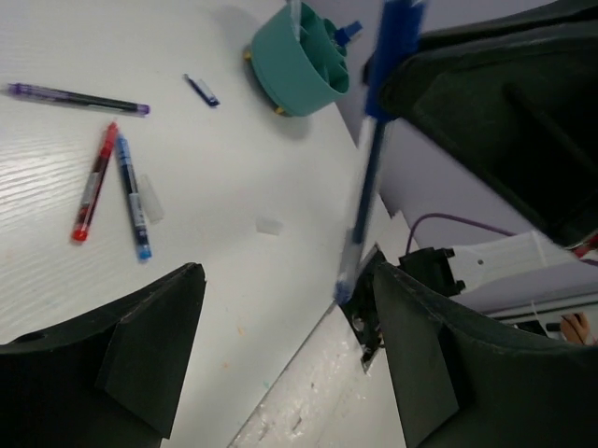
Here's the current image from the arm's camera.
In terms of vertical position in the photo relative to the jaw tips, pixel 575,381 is further down.
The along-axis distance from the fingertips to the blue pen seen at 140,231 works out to 0.11 meters.
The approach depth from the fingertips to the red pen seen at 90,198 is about 0.12 meters.
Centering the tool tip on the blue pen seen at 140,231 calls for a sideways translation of 0.13 meters left.
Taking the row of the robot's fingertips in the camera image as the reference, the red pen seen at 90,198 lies above it.
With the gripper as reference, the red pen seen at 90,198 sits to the left.
